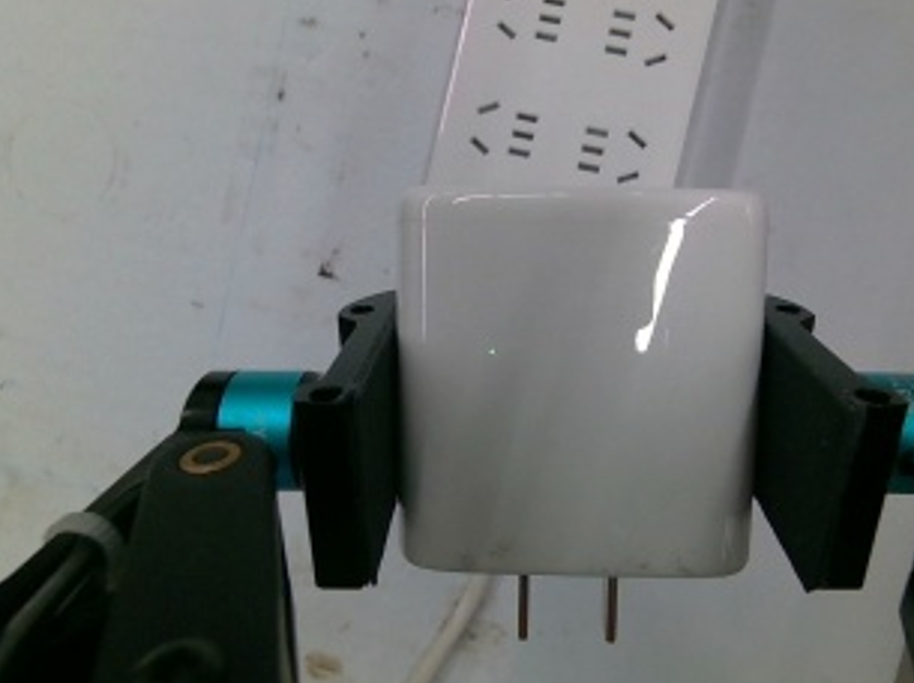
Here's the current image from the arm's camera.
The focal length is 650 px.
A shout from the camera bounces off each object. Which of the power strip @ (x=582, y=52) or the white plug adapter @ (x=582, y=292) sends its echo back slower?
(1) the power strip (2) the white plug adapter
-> 1
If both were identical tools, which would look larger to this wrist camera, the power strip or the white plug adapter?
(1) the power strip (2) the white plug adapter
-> 2
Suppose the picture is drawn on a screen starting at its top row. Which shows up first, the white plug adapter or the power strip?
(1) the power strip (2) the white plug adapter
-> 1
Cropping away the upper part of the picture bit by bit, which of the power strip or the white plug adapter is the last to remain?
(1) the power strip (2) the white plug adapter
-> 2
